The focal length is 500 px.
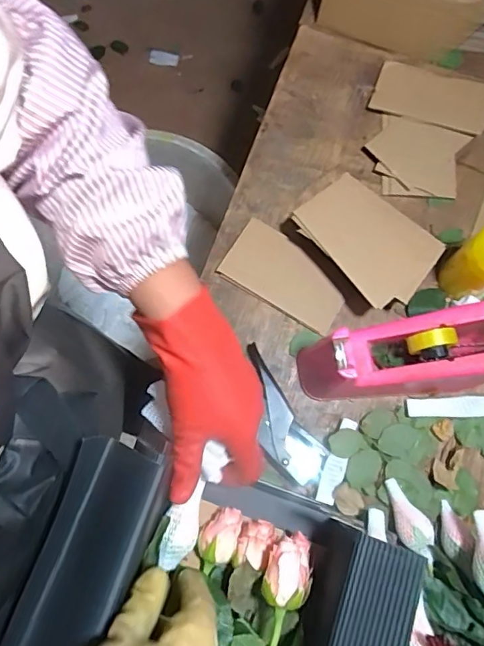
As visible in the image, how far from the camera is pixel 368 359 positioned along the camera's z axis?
0.502 m

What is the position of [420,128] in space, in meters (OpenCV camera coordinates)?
(0.218, -0.240, 0.623)

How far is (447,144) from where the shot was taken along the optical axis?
619 millimetres

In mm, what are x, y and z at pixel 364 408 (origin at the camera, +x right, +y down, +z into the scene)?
(132, 93, 554)

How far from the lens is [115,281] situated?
0.368m

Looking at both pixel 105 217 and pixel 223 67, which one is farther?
pixel 223 67

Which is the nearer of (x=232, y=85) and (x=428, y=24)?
(x=428, y=24)

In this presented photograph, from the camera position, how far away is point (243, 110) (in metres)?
1.561

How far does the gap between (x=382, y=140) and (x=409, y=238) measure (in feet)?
0.486

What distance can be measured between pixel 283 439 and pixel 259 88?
1.344m

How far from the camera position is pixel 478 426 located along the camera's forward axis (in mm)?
546

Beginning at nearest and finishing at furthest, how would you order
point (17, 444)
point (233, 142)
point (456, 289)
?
point (17, 444)
point (456, 289)
point (233, 142)

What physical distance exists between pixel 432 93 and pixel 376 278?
0.862 ft

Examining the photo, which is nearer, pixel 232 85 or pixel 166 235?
pixel 166 235

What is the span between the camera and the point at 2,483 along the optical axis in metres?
0.321

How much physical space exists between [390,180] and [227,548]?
45.3 cm

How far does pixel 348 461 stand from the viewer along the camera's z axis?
52.4 cm

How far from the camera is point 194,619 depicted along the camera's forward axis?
1.021ft

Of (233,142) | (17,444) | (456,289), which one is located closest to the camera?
(17,444)

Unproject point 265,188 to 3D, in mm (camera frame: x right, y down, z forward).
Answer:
(28, -166, 620)

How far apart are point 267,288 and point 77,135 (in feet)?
0.977

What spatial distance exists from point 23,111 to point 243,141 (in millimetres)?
1341

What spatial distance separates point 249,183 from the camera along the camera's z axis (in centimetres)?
62.3
